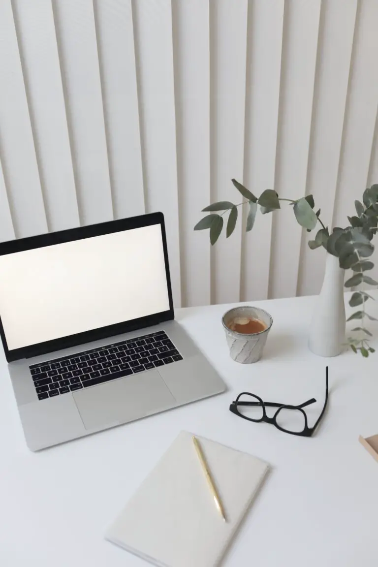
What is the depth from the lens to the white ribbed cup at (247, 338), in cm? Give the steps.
Edge pixels: (247, 305), (247, 364)
Real size across the view ≈ 10.9 cm
Size in the image = 364 − 305 = 59 px
Focal length ≈ 520 px
Distance from the camera = focal length × real size / size in the image = 520 × 10.9 / 59 = 96.1 cm
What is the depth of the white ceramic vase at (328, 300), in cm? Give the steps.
Edge pixels: (337, 258), (323, 357)
Real size across the view ≈ 18.9 cm
Size in the image = √((337 − 323)² + (357 − 258)²) = 100 px
Distance from the camera = focal length × real size / size in the image = 520 × 18.9 / 100 = 98.3 cm
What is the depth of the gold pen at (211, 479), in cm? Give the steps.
Edge pixels: (193, 435), (225, 521)
Real size across the view ≈ 13.1 cm
Size in the image = √((225 − 193)² + (521 − 435)²) = 92 px
Distance from the camera = focal length × real size / size in the image = 520 × 13.1 / 92 = 74.0 cm
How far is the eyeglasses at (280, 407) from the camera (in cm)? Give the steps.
Edge pixels: (229, 410), (328, 380)
Real size across the view ≈ 17.2 cm
Size in the image = √((328 − 229)² + (410 − 380)²) = 103 px
Distance from the camera = focal length × real size / size in the image = 520 × 17.2 / 103 = 86.8 cm
